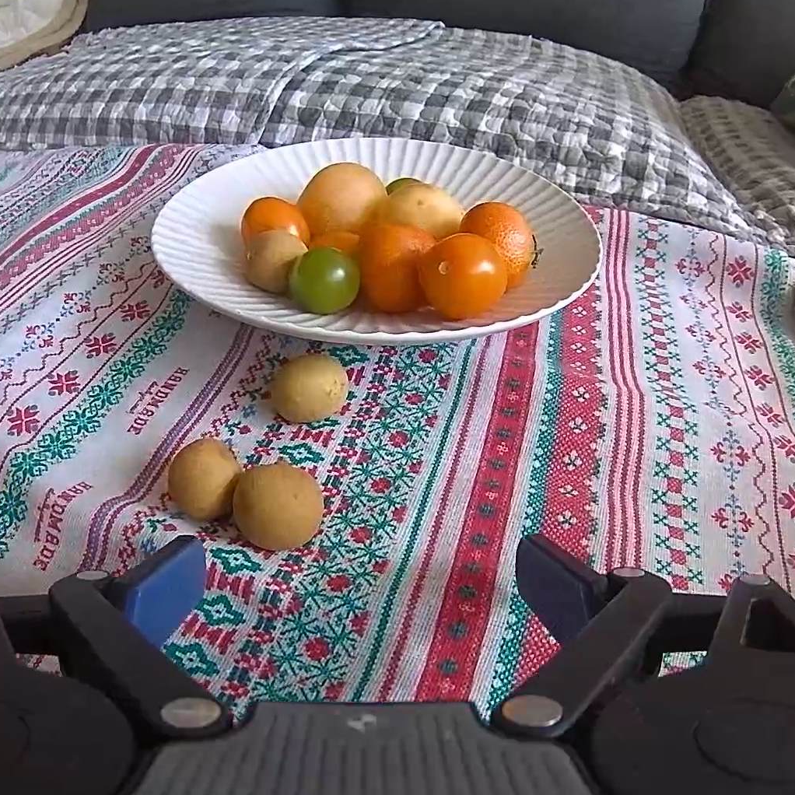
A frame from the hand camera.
Input: In which direction, rightward or leftward from the camera, would a sideways sweep of the yellow-orange tomato at <462, 274> bring it into contact with the tan round fruit at <280, 503>?
Output: leftward
Input: If this photo were flipped left-to-right, would the yellow-orange tomato at <462, 274> be to the left or right of the tan round fruit at <280, 503>?
Output: left
Input: If this photo were printed on thin paper and viewed from the front, which side would the white ribbed plate at <198, 246> be on, left or right?
Output: left
Input: If you read the image row by row starting at the bottom edge, which of the yellow-orange tomato at <462, 274> or the tan round fruit at <280, 503> comes up first?
Output: the tan round fruit
